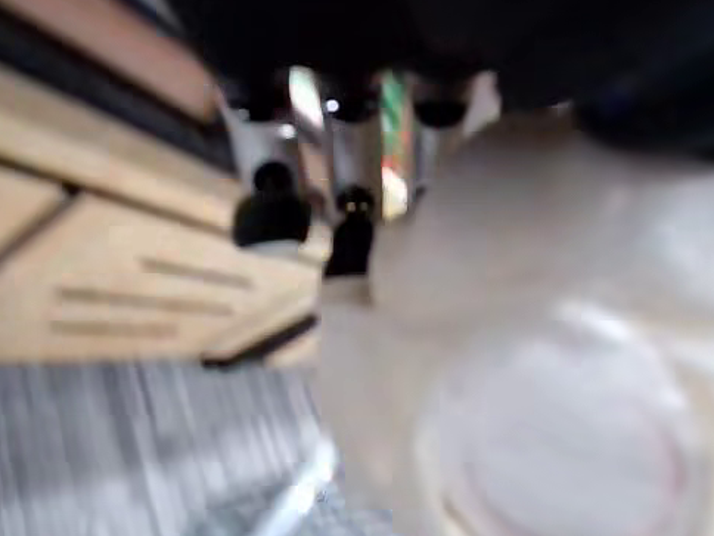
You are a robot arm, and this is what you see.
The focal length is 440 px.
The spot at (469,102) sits 11.3 cm from the camera.
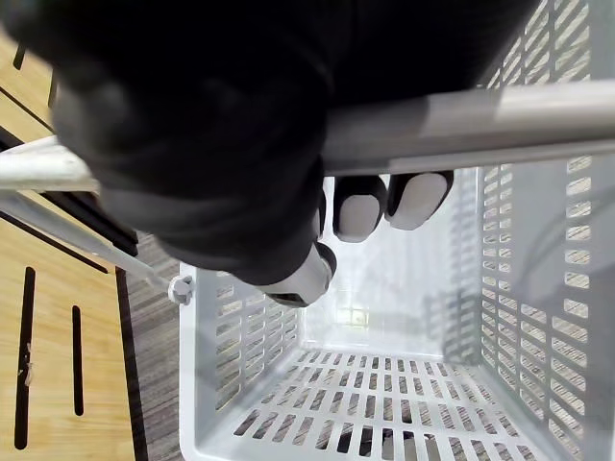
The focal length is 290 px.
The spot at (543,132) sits 5.6 cm from the camera.
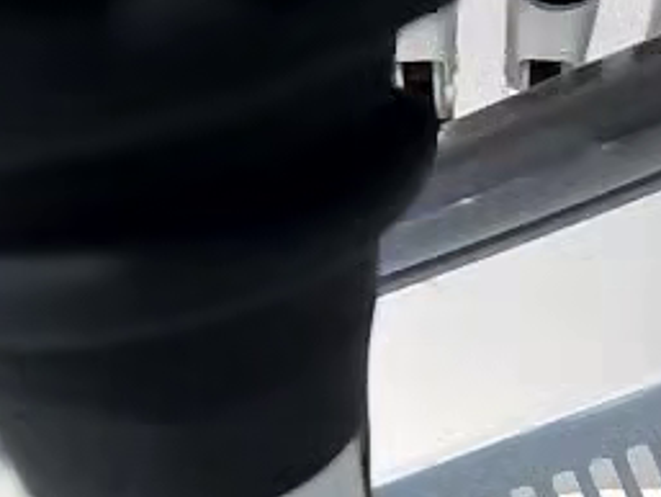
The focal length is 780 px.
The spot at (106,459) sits 7.3 cm from the camera.
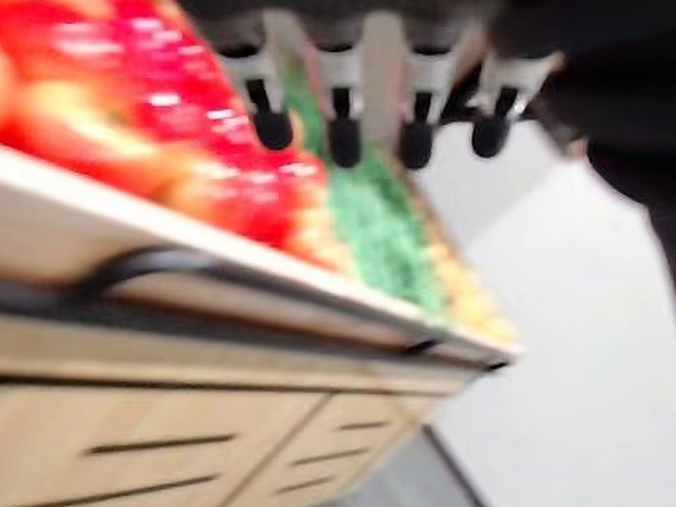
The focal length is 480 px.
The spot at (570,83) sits 8.8 cm from the camera.
